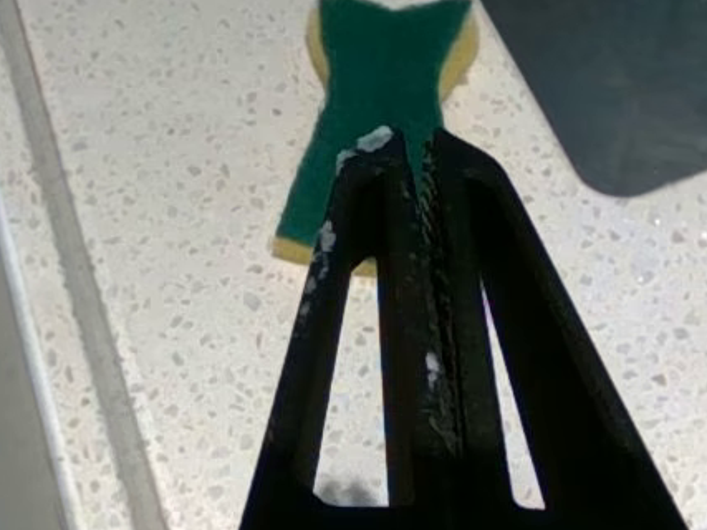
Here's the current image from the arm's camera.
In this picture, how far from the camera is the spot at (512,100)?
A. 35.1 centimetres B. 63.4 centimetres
A
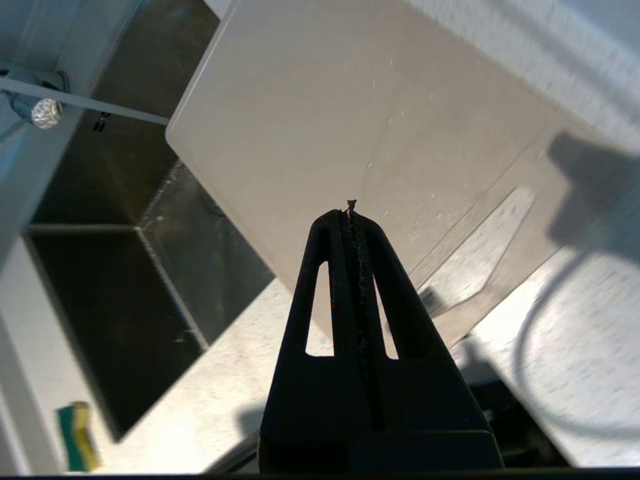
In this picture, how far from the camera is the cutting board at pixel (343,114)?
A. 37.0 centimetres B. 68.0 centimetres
A
